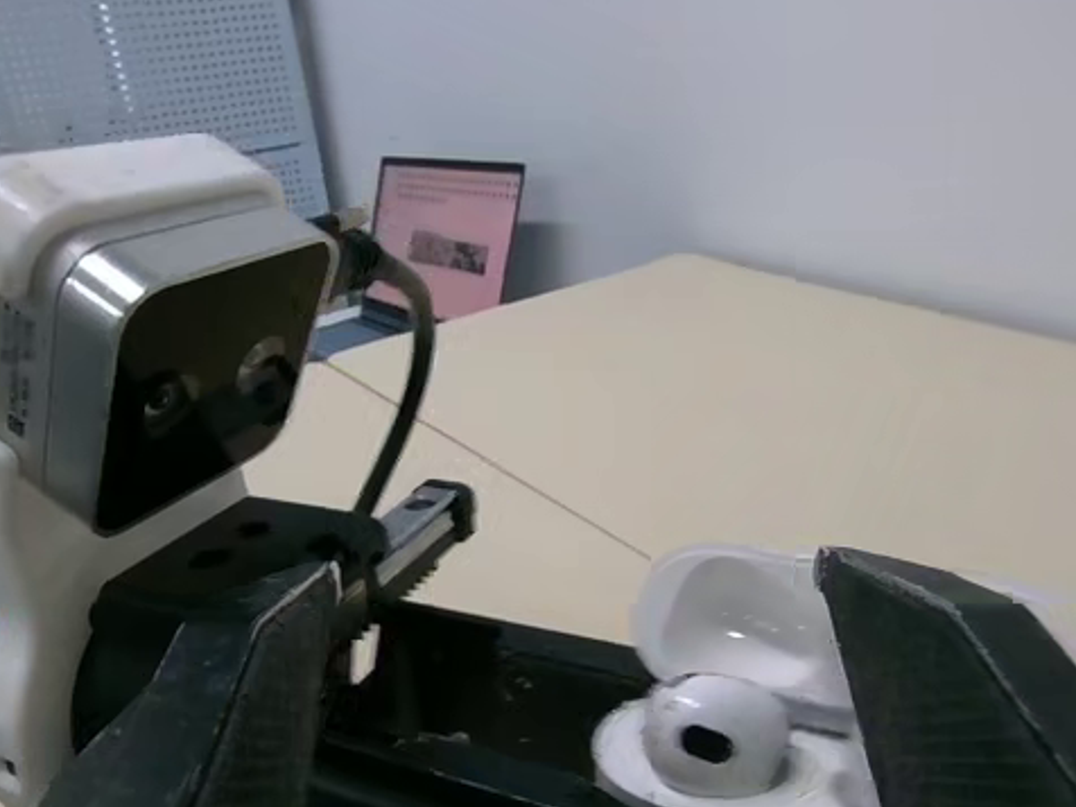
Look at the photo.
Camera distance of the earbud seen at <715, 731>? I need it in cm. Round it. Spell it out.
Ten centimetres.
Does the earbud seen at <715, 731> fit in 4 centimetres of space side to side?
Yes.
